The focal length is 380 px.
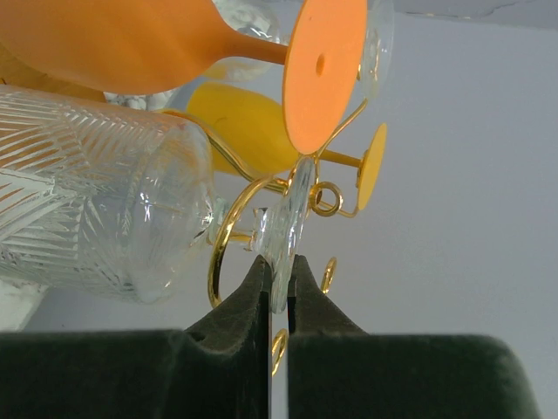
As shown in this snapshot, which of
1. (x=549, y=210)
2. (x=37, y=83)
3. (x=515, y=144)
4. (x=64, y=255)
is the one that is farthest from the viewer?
(x=515, y=144)

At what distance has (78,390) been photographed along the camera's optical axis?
3.1cm

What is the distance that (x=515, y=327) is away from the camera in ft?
1.201

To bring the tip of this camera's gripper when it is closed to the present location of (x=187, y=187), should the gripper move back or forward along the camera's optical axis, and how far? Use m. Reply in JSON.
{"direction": "back", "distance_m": 0.018}

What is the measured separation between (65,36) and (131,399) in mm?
188

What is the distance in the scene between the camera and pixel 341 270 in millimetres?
443

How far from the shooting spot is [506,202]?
0.424m

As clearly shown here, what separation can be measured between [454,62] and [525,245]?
288 mm

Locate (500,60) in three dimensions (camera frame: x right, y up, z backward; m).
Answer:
(0.311, 0.209, -0.513)

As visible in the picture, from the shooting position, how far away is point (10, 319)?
443 mm

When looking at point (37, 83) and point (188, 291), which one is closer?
point (37, 83)

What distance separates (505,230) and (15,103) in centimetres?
44.7

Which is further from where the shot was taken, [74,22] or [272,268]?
[74,22]

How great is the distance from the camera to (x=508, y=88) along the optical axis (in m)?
0.489

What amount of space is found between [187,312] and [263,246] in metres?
0.359

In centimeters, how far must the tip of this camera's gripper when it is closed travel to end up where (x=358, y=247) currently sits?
31.5

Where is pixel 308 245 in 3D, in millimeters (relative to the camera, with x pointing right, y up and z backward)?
(37, -45, -467)

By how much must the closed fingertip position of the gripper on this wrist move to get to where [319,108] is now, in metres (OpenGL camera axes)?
(0.016, 0.065, -0.020)

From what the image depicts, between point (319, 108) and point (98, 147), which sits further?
point (319, 108)

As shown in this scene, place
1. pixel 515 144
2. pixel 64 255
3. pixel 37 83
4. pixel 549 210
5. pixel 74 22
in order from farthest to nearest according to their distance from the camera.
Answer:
pixel 515 144
pixel 549 210
pixel 37 83
pixel 74 22
pixel 64 255

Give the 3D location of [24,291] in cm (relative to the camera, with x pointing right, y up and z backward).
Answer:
(-29.3, -9.4, -44.8)

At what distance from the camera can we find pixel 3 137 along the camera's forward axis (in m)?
0.120

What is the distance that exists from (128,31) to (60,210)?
0.304 ft

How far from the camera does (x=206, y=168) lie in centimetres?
13.9

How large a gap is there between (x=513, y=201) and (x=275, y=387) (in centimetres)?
46.3

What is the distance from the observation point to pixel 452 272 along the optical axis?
0.407 m

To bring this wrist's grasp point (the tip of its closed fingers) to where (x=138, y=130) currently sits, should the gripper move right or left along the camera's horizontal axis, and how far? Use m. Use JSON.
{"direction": "left", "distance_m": 0.049}
